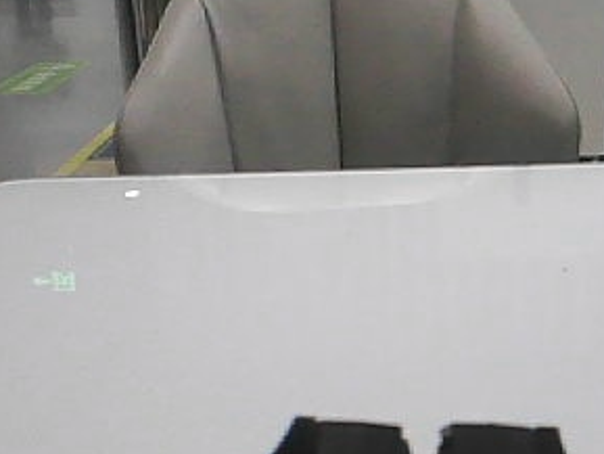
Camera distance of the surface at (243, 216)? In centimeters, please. about 80.0 centimeters
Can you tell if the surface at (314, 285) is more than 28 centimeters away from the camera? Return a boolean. true
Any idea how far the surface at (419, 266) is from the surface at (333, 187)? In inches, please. about 7.5 inches
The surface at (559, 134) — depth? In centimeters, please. about 104.6 centimeters
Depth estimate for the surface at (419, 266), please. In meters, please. about 0.684 meters
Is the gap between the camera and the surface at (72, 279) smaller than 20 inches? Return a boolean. false
